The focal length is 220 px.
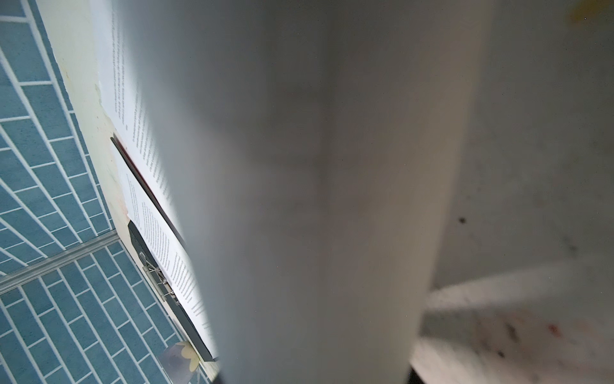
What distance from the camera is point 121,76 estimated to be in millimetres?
175

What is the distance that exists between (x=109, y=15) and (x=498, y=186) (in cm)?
23.6

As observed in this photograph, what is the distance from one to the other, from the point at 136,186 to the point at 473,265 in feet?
1.157

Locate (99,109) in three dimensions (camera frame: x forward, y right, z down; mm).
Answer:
(259, -255, -103)

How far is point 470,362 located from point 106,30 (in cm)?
28.0

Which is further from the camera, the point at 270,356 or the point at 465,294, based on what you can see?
the point at 270,356

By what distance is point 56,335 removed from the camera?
2.095 ft

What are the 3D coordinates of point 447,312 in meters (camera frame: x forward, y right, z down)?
(0.073, 0.047, 0.036)

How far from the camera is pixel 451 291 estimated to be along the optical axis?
0.229ft

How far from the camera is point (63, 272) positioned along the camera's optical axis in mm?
702

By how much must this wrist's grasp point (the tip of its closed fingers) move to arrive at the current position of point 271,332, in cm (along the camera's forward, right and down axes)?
(1.7, -2.0, 1.4)

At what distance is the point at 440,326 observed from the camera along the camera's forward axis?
77mm

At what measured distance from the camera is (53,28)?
0.794 feet

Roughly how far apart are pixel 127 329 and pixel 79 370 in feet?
0.417

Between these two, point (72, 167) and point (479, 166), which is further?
point (72, 167)

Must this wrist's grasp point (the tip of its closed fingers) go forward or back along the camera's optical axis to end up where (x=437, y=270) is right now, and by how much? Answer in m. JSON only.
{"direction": "back", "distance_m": 0.024}

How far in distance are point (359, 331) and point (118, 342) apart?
96.5cm

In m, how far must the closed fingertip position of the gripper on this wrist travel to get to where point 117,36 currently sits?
0.218

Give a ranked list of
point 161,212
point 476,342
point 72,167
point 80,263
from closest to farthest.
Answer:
point 476,342 → point 161,212 → point 72,167 → point 80,263

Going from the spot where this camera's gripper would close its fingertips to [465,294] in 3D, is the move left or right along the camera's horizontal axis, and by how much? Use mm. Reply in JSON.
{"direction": "right", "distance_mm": 49}

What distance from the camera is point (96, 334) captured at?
0.679 meters

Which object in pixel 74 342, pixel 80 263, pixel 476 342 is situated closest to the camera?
pixel 476 342

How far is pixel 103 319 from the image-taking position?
701mm

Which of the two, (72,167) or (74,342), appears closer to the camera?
(72,167)

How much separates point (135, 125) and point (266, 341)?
0.216 m

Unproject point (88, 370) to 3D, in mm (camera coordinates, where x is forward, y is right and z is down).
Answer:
(640, -667, 473)

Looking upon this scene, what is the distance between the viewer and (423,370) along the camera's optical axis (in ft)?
0.299
